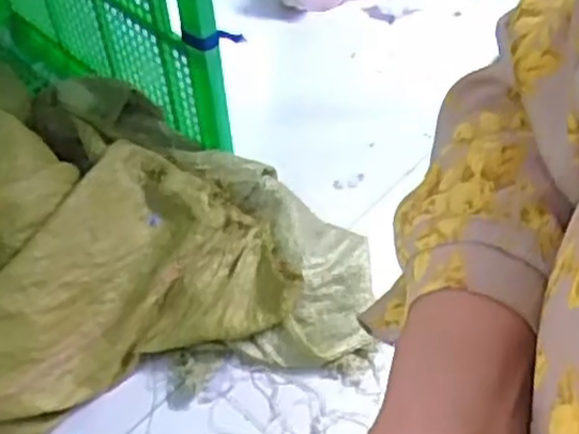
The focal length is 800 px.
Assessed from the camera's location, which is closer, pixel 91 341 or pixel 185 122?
pixel 91 341

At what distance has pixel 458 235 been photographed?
0.309m

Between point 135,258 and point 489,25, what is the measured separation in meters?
0.826

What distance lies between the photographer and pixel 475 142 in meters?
0.348

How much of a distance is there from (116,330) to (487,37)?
0.864 meters

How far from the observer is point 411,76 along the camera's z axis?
4.490ft

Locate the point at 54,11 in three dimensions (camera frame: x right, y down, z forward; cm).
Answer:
(-35.4, -31.4, 123.0)

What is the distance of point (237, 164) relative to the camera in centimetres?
107.8

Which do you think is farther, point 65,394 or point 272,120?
point 272,120

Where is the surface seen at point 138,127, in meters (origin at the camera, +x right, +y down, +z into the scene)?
(-0.209, -0.128, 1.143)

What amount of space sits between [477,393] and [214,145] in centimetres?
91.5

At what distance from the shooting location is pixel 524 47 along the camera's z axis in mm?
318

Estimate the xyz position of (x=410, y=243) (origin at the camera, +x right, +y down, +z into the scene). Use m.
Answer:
(0.051, 0.011, 0.330)

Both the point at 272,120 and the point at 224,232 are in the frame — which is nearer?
the point at 224,232

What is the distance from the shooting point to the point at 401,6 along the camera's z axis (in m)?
1.411

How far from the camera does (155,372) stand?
99.7cm

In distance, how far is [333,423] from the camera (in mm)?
954

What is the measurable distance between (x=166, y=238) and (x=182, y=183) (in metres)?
0.073

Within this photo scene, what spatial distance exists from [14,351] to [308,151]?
2.063 feet

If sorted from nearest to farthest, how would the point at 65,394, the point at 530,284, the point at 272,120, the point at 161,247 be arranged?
the point at 530,284, the point at 65,394, the point at 161,247, the point at 272,120

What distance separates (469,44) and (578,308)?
4.213 feet

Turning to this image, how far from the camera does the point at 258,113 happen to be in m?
1.382

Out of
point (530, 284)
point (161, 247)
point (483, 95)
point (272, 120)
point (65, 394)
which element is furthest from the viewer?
point (272, 120)
